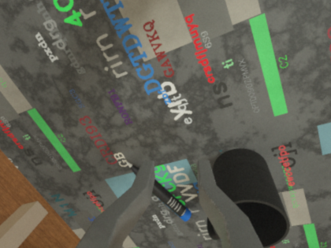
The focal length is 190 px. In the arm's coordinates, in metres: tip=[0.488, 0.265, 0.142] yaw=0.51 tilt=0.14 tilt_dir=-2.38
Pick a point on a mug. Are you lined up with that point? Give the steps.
Mug: pixel (253, 186)
Where the gripper would land: (190, 114)
Error right in the image ~ 0.080 m
Error up in the image ~ -0.049 m
Image right, in the arm's axes = (cos(yaw), sin(yaw)) = (cos(0.51), sin(0.51)) = (0.873, 0.488)
Image up, in the arm's axes = (-sin(yaw), cos(yaw)) = (-0.488, 0.873)
Move = error right * image right + error up * image up = 0.080 * (0.873, 0.488) + (-0.049) * (-0.488, 0.873) = (0.094, -0.004) m
Target = tip + move = (0.488, 0.265) + (0.094, -0.004) = (0.582, 0.261) m
Length of the move = sqrt(0.094**2 + (-0.004)**2) = 0.094 m
Lined up (within 0.02 m)? 0.094 >= 0.02, so no
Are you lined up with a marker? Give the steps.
Marker: pixel (167, 198)
Where the gripper would land: (190, 114)
Error right in the image ~ -0.034 m
Error up in the image ~ -0.147 m
Image right, in the arm's axes = (cos(yaw), sin(yaw)) = (cos(0.51), sin(0.51)) = (0.873, 0.488)
Image up, in the arm's axes = (-sin(yaw), cos(yaw)) = (-0.488, 0.873)
Move = error right * image right + error up * image up = -0.034 * (0.873, 0.488) + (-0.147) * (-0.488, 0.873) = (0.042, -0.145) m
Target = tip + move = (0.488, 0.265) + (0.042, -0.145) = (0.530, 0.120) m
Length of the move = sqrt(0.042**2 + (-0.145)**2) = 0.151 m
Lined up (within 0.02 m)? 0.151 >= 0.02, so no
